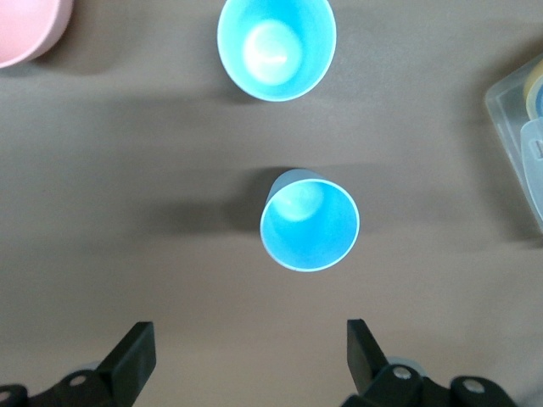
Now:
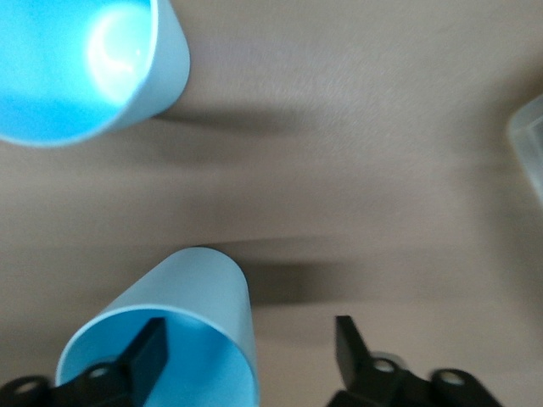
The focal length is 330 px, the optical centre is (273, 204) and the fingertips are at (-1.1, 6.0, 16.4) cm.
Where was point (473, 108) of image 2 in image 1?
[465, 85]
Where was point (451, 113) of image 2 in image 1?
[453, 88]
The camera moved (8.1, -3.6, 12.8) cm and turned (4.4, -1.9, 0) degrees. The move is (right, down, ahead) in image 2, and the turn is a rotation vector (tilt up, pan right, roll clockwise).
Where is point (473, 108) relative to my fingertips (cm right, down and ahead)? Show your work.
In image 1: (465, 85)
Lens distortion: small
Without the rotation = (465, 85) rotated by (-4.4, 1.9, 0) degrees = (475, 111)
Parallax in y = 111 − 108 = 3 px, too small to triangulate
Depth ≈ 18.2 cm
Right of the camera ≈ 11.2 cm
Down from the camera ≈ -5.4 cm
Offset = (right, down, depth) − fingertips = (11.2, -5.4, 18.2) − (-1.1, 6.0, 16.4) = (12.3, -11.4, 1.8) cm
If I closed now, would that point be between the fingertips? no
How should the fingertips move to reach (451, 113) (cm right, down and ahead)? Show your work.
In image 1: (453, 88)
Lens distortion: small, but the parallax is too slight for a reliable depth
Depth ≈ 18.3 cm
Right of the camera ≈ 10.0 cm
Down from the camera ≈ -5.2 cm
Offset = (right, down, depth) − fingertips = (10.0, -5.2, 18.3) − (-1.1, 6.0, 16.4) = (11.1, -11.2, 1.9) cm
If I closed now, would that point be between the fingertips? no
